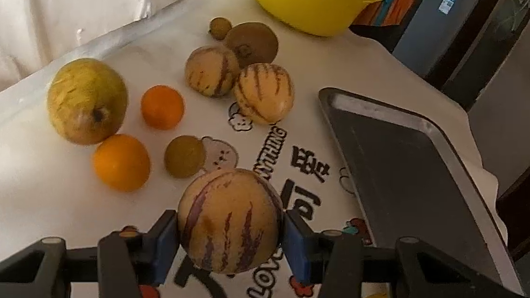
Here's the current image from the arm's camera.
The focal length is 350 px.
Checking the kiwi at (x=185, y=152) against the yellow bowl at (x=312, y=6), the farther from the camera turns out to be the yellow bowl.
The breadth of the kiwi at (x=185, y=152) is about 0.027 metres.
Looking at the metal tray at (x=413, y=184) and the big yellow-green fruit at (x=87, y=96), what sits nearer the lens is the big yellow-green fruit.
